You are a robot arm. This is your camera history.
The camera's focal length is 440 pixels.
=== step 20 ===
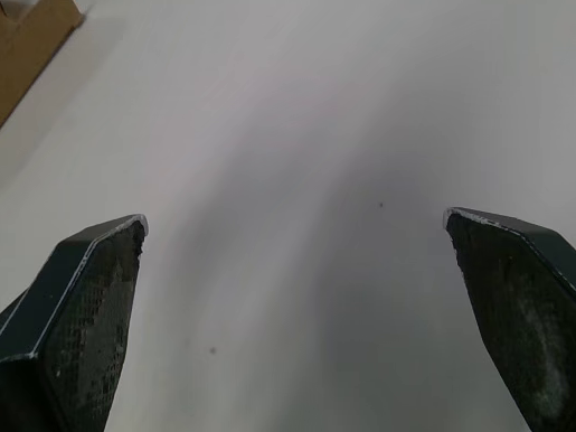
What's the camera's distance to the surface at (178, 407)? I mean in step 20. 11.2 cm
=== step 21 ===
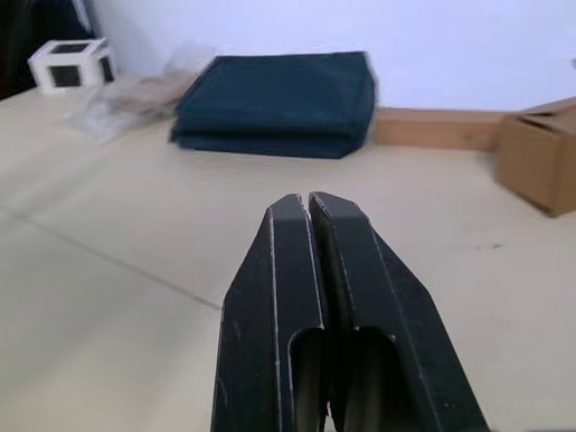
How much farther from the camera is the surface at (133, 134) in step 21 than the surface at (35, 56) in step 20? 41.9 cm
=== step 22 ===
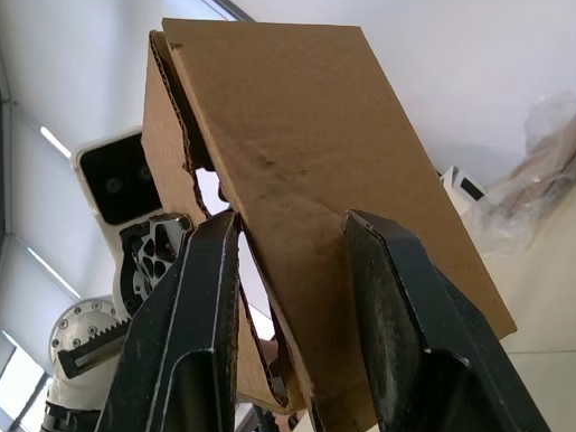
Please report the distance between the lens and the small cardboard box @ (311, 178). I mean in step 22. 10.9 cm
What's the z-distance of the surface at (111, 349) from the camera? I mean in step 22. 19.1 cm
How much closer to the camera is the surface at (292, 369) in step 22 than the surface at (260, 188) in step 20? 2.8 cm
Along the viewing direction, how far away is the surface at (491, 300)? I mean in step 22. 12.0 cm
